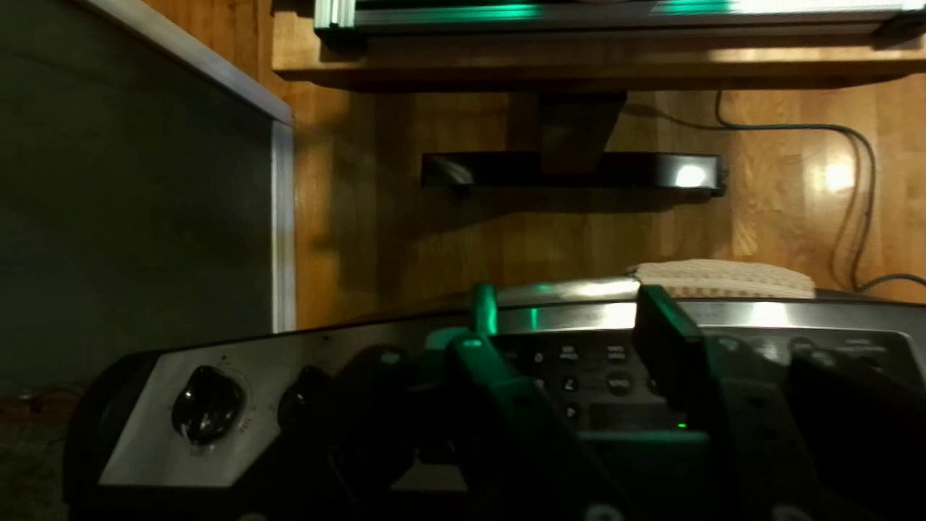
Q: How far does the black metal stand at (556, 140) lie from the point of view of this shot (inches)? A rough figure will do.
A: 37 inches.
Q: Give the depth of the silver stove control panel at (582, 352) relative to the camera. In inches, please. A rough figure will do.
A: 14 inches.
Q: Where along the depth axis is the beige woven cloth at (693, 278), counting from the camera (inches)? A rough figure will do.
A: 19 inches.
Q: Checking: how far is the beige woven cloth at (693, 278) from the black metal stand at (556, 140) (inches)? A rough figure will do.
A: 20 inches.
